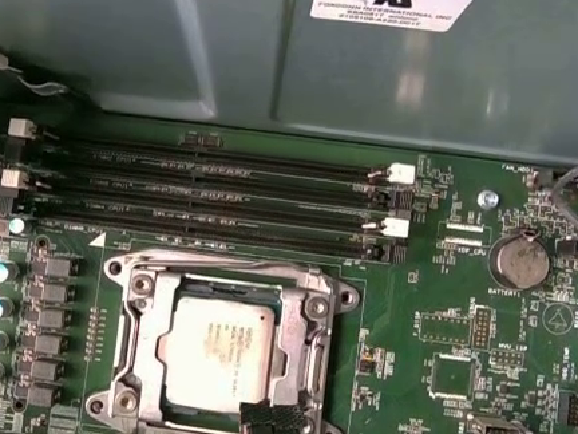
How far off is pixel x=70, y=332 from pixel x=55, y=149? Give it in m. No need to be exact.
0.08 meters
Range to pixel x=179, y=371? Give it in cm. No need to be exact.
20 centimeters
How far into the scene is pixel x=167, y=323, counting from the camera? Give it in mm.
203 millimeters
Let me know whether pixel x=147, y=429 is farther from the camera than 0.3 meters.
no
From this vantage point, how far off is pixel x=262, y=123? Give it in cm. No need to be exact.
21 centimeters
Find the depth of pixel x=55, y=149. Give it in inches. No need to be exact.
8 inches
